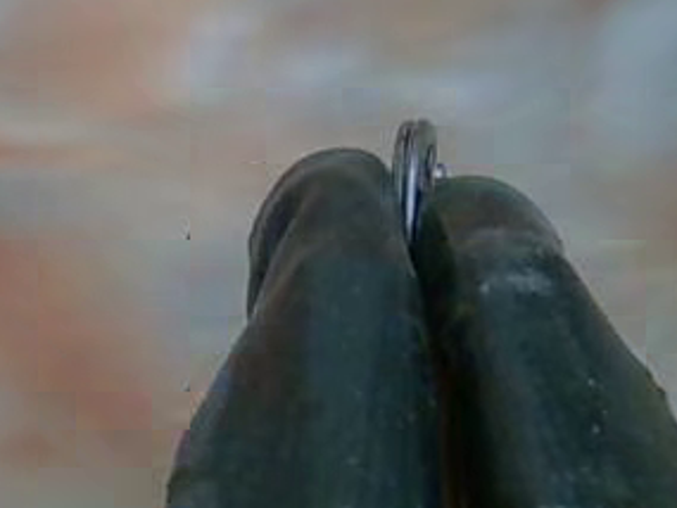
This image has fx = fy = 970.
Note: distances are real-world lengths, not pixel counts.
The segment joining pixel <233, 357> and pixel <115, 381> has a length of 180 mm.
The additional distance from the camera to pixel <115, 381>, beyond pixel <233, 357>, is 172 mm.
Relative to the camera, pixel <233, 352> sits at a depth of 66 mm.
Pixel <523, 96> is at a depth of 207 mm.
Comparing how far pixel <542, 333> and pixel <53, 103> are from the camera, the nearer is pixel <542, 333>.
